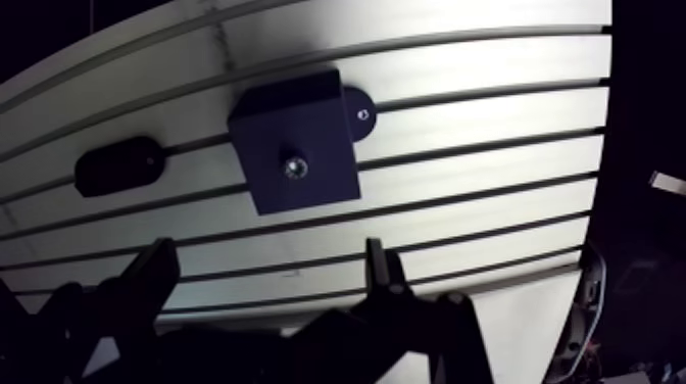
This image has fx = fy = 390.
farther one between the spot at (203, 252) and the screw at (360, 112): spot at (203, 252)
camera range to the spot at (511, 61) (cm): 28.1
camera range to the spot at (135, 61) (cm): 27.5
the spot at (286, 322) depth from viewpoint (cm): 43.8
